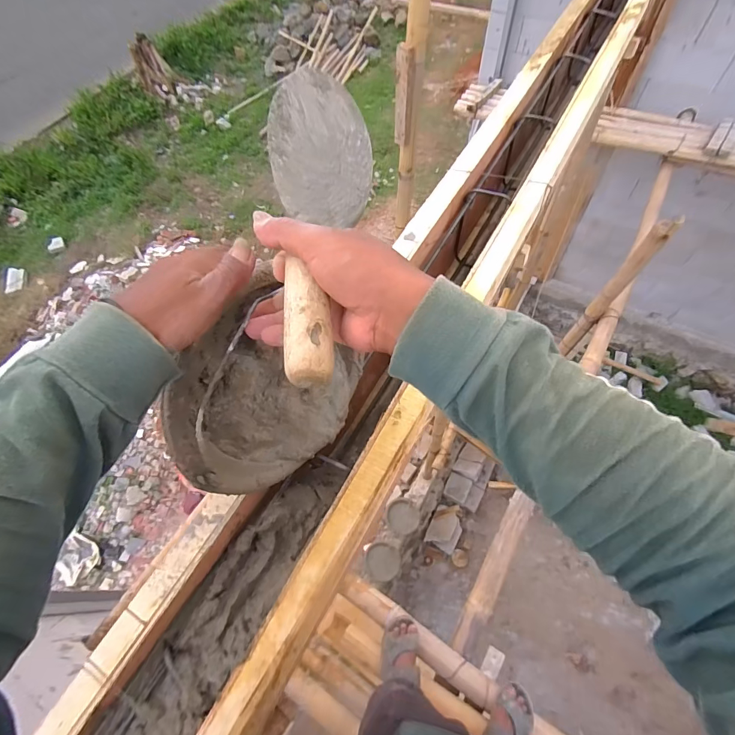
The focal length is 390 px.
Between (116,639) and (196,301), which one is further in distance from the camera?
(116,639)

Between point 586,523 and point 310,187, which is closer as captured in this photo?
point 586,523

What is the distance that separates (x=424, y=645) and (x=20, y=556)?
48.72 inches

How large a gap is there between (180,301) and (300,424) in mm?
255

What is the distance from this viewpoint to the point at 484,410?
0.730ft

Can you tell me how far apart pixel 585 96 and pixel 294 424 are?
2.804 feet

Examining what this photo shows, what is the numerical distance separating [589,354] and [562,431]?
173.8 cm

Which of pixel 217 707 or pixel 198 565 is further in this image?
pixel 198 565

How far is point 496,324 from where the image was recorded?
21.2 cm

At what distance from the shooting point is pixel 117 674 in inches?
15.66

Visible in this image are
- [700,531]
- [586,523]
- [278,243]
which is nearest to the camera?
[700,531]

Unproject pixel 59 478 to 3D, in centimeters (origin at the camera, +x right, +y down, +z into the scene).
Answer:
(-17.5, 6.3, 22.4)

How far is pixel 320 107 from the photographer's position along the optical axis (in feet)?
1.041

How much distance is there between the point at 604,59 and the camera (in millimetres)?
852

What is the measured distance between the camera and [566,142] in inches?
28.56

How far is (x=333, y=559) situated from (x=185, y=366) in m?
0.259

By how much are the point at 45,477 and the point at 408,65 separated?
5.432 feet

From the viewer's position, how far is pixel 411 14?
1260mm

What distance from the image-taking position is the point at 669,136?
1920 mm

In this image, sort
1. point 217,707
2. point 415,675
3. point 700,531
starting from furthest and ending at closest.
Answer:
point 415,675
point 217,707
point 700,531

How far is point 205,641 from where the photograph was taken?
438mm

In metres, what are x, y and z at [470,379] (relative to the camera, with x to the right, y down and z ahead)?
(0.056, 0.006, 0.216)

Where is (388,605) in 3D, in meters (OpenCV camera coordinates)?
(0.066, 0.738, 1.224)
